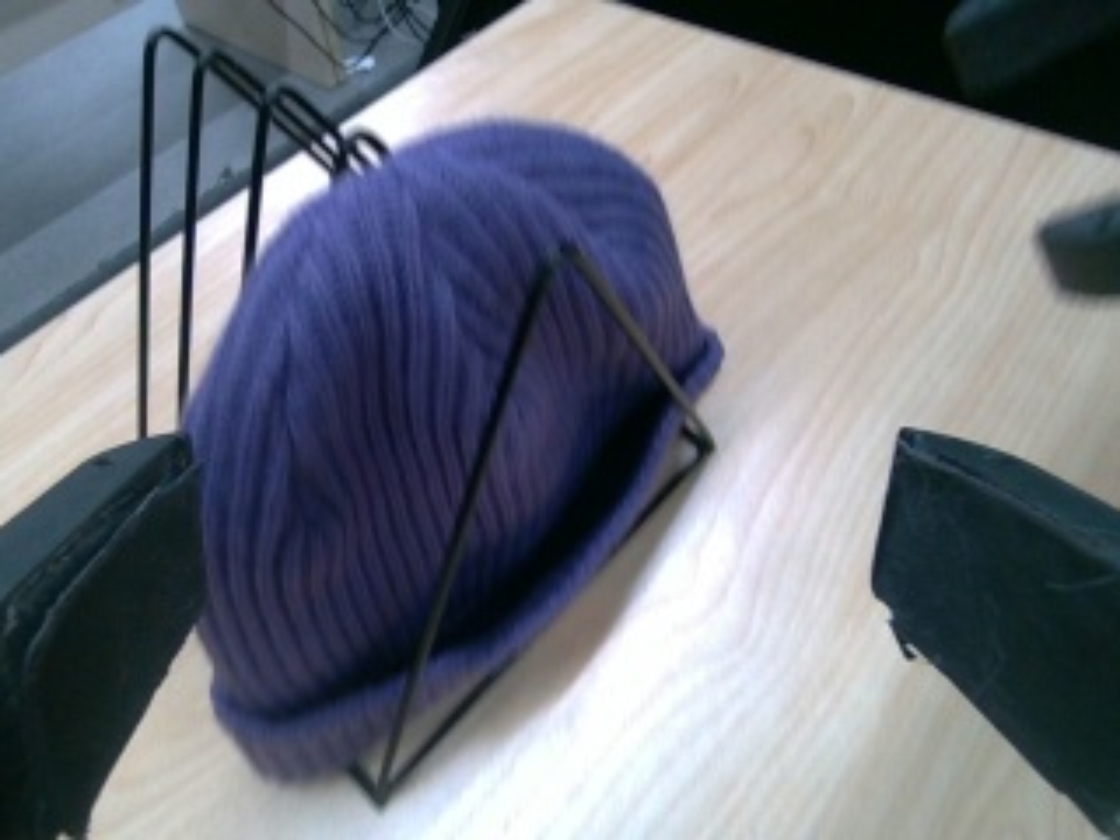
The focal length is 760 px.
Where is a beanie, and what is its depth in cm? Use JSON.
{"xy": [414, 400], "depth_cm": 17.0}
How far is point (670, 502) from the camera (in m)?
0.309
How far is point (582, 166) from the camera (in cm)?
18.9
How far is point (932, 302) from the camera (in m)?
0.354
